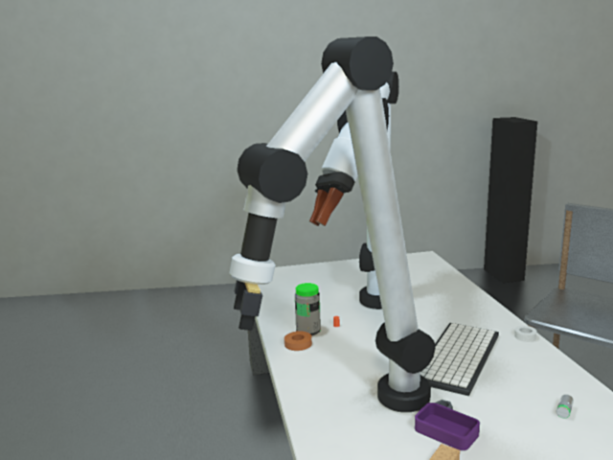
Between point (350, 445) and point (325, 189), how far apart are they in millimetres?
493

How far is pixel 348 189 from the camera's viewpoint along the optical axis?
112.3cm

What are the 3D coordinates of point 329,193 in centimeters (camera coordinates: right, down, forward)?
(4.5, -7.3, 114.1)

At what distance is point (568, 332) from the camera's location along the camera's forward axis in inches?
84.92

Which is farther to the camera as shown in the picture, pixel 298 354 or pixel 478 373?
pixel 298 354

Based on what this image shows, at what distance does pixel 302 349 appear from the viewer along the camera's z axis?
142.5cm

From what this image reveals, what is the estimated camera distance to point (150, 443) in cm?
236.9

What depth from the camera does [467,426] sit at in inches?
43.19

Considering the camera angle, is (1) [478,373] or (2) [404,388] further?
(1) [478,373]

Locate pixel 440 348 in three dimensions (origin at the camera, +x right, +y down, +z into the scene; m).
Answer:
(0.320, 0.283, 1.371)

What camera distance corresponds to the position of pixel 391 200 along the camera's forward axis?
102.8 centimetres

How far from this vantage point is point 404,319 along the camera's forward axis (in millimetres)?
1115

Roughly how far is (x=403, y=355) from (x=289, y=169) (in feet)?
1.468

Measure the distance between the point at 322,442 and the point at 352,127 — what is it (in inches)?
22.90

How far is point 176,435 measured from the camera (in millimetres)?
2408

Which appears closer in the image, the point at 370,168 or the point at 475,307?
the point at 370,168

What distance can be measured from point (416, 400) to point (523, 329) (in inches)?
18.07

